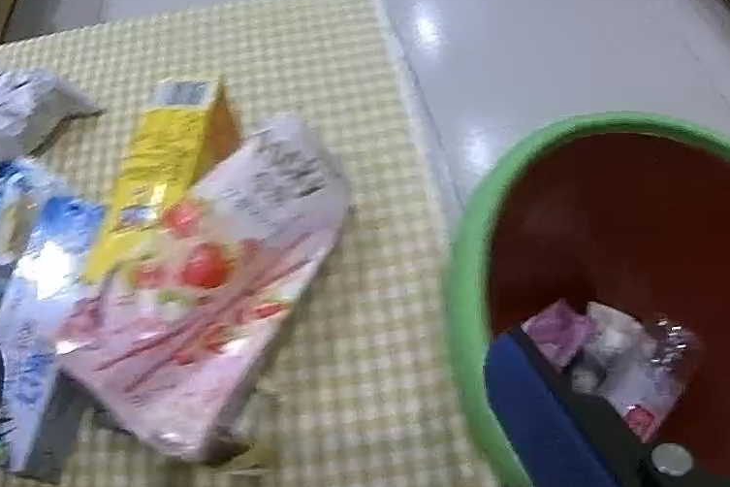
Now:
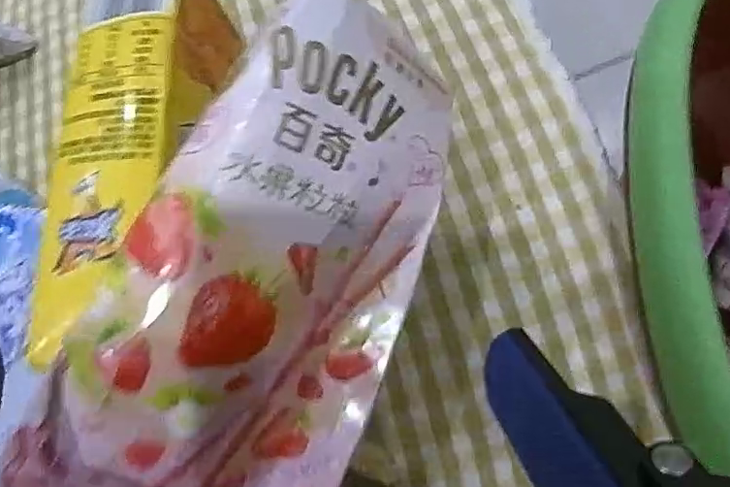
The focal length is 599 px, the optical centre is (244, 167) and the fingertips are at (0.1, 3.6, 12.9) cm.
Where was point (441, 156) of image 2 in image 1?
[339, 218]
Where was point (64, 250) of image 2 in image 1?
[120, 223]
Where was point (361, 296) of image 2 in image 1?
[278, 276]
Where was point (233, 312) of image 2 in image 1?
[210, 262]
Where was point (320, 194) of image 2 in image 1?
[267, 216]
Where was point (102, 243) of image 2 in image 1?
[145, 220]
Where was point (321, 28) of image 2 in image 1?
[284, 135]
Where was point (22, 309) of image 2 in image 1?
[80, 257]
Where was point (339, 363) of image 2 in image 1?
[259, 309]
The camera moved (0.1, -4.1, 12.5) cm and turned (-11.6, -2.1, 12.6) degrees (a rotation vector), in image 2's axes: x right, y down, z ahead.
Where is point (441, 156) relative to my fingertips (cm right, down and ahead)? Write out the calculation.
Same point in image 1: (339, 218)
Lens distortion: small
Corrected for the turn = (339, 218) rotated by (11.6, 2.1, -12.6) degrees = (358, 72)
Disparity in y = 72 - 156 = -84 px
Pixels from centre = 72 - 167 = -95 px
Depth = (focal length × move down - pixels from centre × move ahead) / disparity = (599 × (-4.1) - (-95) × 12.5) / (-84) = (-2455.9 - (-1187.5)) / (-84) = -1268.4 / (-84) = 15.1 cm
Right of the camera ≈ 5.2 cm
Down from the camera ≈ -0.3 cm
From the fingertips = (right, down, depth) - fingertips = (5.2, -0.3, 15.1) - (0.1, 3.6, 12.9) = (5.1, -3.9, 2.2) cm
Between the fingers? no
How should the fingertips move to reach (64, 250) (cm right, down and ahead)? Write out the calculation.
Same point in image 1: (120, 223)
Lens distortion: small
Corrected for the turn = (120, 223) rotated by (11.6, 2.1, -12.6) degrees = (145, 125)
Disparity in y = 125 - 250 = -125 px
Pixels from centre = 125 - 167 = -42 px
Depth = (focal length × move down - pixels from centre × move ahead) / disparity = (599 × (-4.1) - (-42) × 12.5) / (-125) = (-2455.9 - (-525)) / (-125) = -1930.9 / (-125) = 15.4 cm
Right of the camera ≈ -4.8 cm
Down from the camera ≈ 2.2 cm
From the fingertips = (right, down, depth) - fingertips = (-4.8, 2.2, 15.4) - (0.1, 3.6, 12.9) = (-4.9, -1.4, 2.5) cm
Between the fingers? no
